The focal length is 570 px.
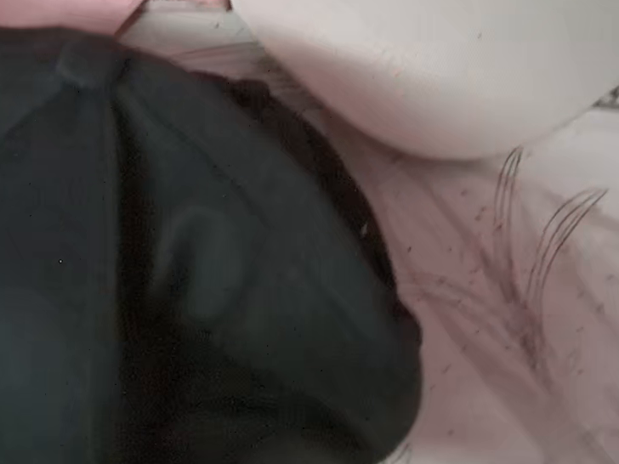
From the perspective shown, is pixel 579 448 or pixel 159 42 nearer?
pixel 579 448

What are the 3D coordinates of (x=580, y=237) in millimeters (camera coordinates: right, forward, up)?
(92, 223, -4)

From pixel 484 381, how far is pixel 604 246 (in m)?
0.06

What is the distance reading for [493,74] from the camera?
24.1cm

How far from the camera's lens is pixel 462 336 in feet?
0.71

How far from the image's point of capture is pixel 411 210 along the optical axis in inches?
9.42

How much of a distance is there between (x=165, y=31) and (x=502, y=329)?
208 millimetres

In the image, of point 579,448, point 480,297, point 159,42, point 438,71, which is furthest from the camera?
point 159,42

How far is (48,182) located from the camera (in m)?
0.13

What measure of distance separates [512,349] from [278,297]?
11.6 centimetres

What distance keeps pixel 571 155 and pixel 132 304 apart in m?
0.18

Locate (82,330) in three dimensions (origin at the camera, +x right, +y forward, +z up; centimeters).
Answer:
(-5.2, 12.2, -2.1)

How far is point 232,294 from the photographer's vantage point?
0.13 meters

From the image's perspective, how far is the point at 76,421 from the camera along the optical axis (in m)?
0.12

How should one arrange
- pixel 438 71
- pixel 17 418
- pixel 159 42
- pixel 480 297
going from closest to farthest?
1. pixel 17 418
2. pixel 480 297
3. pixel 438 71
4. pixel 159 42

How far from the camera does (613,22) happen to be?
243mm

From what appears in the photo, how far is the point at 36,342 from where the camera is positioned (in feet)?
0.40

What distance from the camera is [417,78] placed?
9.47 inches

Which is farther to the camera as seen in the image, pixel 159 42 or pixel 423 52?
pixel 159 42

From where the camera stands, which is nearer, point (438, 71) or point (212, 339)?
point (212, 339)

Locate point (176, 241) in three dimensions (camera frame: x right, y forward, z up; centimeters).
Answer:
(-3.2, 13.0, -0.2)

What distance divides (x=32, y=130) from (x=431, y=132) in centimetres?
15.3
